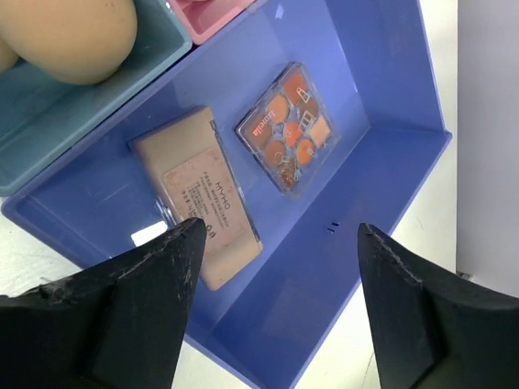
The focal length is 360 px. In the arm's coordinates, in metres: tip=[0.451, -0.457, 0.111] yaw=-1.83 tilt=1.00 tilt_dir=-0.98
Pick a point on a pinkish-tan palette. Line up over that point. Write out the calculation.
Pinkish-tan palette: at (198, 199)
Spot straight below the gripper: (191, 201)
Offset right in the picture ≈ 0.004 m
Offset up in the picture ≈ 0.000 m
Picture right, in the arm's axes = (cos(yaw), sin(yaw)) = (cos(-1.83), sin(-1.83)) = (-0.256, -0.967)
Picture up, in the arm's axes = (-sin(yaw), cos(yaw)) = (0.967, -0.256)
Move = offset right × picture right + offset up × picture up = 0.004 × (-0.256, -0.967) + 0.000 × (0.967, -0.256) = (-0.001, -0.004) m
Goal = tip + move = (0.451, -0.457) + (-0.001, -0.004) = (0.450, -0.461) m
Length of the move = √((-0.001)² + (-0.004)²) = 0.004 m
Already lined up (within 0.02 m)? 0.004 < 0.02, so yes
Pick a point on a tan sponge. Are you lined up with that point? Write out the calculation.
Tan sponge: at (65, 16)
Spot straight below the gripper: (191, 201)
Offset right in the picture ≈ -0.066 m
Offset up in the picture ≈ 0.073 m
Picture right, in the arm's axes = (cos(yaw), sin(yaw)) = (cos(-1.83), sin(-1.83)) = (-0.256, -0.967)
Picture up, in the arm's axes = (-sin(yaw), cos(yaw)) = (0.967, -0.256)
Move = offset right × picture right + offset up × picture up = -0.066 × (-0.256, -0.967) + 0.073 × (0.967, -0.256) = (0.087, 0.045) m
Goal = tip + move = (0.451, -0.457) + (0.087, 0.045) = (0.538, -0.412) m
Length of the move = √(0.087² + 0.045²) = 0.098 m
Lined up (within 0.02 m)? 0.098 ≥ 0.02, so no
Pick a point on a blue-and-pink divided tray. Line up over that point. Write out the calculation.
Blue-and-pink divided tray: at (404, 75)
Spot straight below the gripper: (191, 201)
Offset right in the picture ≈ 0.153 m
Offset up in the picture ≈ 0.075 m
Picture right, in the arm's axes = (cos(yaw), sin(yaw)) = (cos(-1.83), sin(-1.83)) = (-0.256, -0.967)
Picture up, in the arm's axes = (-sin(yaw), cos(yaw)) = (0.967, -0.256)
Move = offset right × picture right + offset up × picture up = 0.153 × (-0.256, -0.967) + 0.075 × (0.967, -0.256) = (0.033, -0.167) m
Goal = tip + move = (0.451, -0.457) + (0.033, -0.167) = (0.484, -0.624) m
Length of the move = √(0.033² + (-0.167)²) = 0.170 m
Already lined up (within 0.02 m)? 0.170 ≥ 0.02, so no
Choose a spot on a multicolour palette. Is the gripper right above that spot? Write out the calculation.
Multicolour palette: at (290, 129)
Spot straight below the gripper: (191, 201)
Offset right in the picture ≈ 0.079 m
Offset up in the picture ≈ 0.037 m
Picture right, in the arm's axes = (cos(yaw), sin(yaw)) = (cos(-1.83), sin(-1.83)) = (-0.256, -0.967)
Picture up, in the arm's axes = (-sin(yaw), cos(yaw)) = (0.967, -0.256)
Move = offset right × picture right + offset up × picture up = 0.079 × (-0.256, -0.967) + 0.037 × (0.967, -0.256) = (0.016, -0.086) m
Goal = tip + move = (0.451, -0.457) + (0.016, -0.086) = (0.467, -0.543) m
Length of the move = √(0.016² + (-0.086)²) = 0.087 m
Lined up (within 0.02 m)? 0.087 ≥ 0.02, so no
